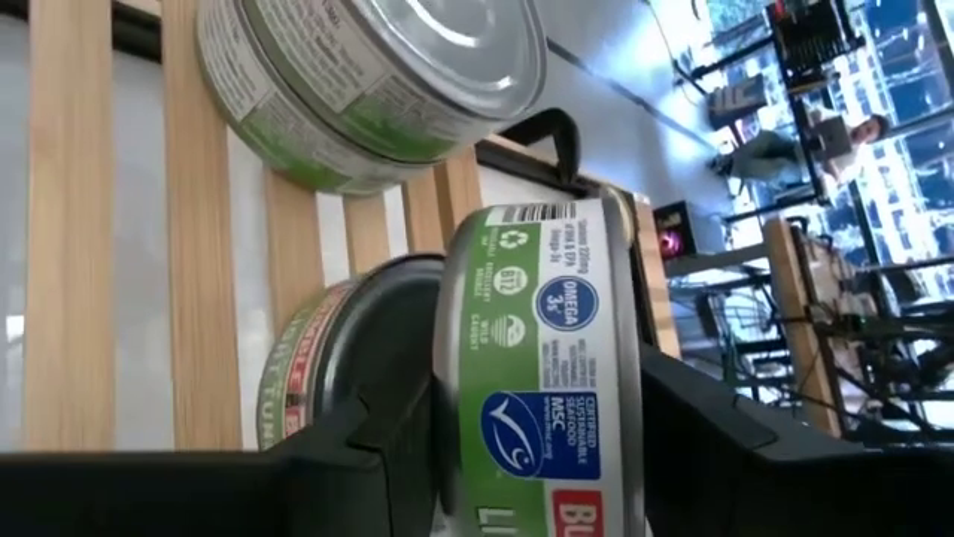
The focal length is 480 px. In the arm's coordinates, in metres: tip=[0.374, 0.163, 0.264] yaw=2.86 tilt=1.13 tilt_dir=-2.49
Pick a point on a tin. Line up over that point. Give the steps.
Tin: at (300, 146)
Where the gripper would land: (139, 442)
Error right in the picture: about -0.041 m, after correcting for the viewing angle (in raw pixels, the point is right of the landing spot)
Error up in the picture: about 0.058 m
Picture right, in the arm's axes = (cos(yaw), sin(yaw)) = (cos(2.86), sin(2.86)) = (-0.961, 0.278)
Picture up, in the arm's axes = (-sin(yaw), cos(yaw)) = (-0.278, -0.961)
Move = error right * picture right + error up * picture up = -0.041 * (-0.961, 0.278) + 0.058 * (-0.278, -0.961) = (0.023, -0.067) m
Target = tip + move = (0.374, 0.163) + (0.023, -0.067) = (0.397, 0.096) m
Distance to move = sqrt(0.023^2 + (-0.067)^2) = 0.071 m
Already lined up (within 0.02 m)? 0.071 >= 0.02, so no
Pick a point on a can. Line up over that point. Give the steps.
Can: at (415, 72)
Where the gripper would land: (139, 442)
Error right in the picture: about -0.039 m, after correcting for the viewing angle (in raw pixels, the point is right of the landing spot)
Error up in the picture: about 0.056 m
Picture right, in the arm's axes = (cos(yaw), sin(yaw)) = (cos(2.86), sin(2.86)) = (-0.961, 0.278)
Picture up, in the arm's axes = (-sin(yaw), cos(yaw)) = (-0.278, -0.961)
Move = error right * picture right + error up * picture up = -0.039 * (-0.961, 0.278) + 0.056 * (-0.278, -0.961) = (0.022, -0.065) m
Target = tip + move = (0.374, 0.163) + (0.022, -0.065) = (0.396, 0.098) m
Distance to move = sqrt(0.022^2 + (-0.065)^2) = 0.069 m
Already lined up (within 0.02 m)? 0.069 >= 0.02, so no
